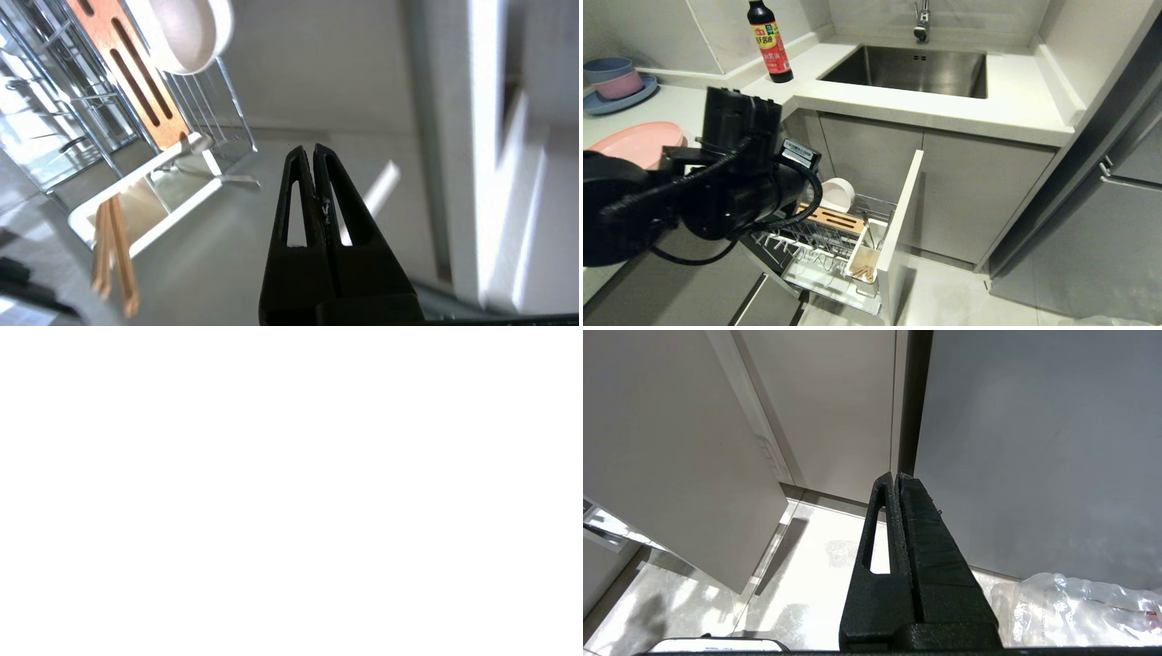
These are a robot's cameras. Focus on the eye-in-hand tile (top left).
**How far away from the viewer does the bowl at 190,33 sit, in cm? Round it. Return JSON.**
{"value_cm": 37}

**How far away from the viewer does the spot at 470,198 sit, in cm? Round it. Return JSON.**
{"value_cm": 35}

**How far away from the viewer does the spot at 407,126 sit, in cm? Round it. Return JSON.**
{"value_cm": 40}

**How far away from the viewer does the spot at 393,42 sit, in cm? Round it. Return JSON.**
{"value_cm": 34}

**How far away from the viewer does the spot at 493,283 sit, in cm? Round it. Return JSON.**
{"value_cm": 47}

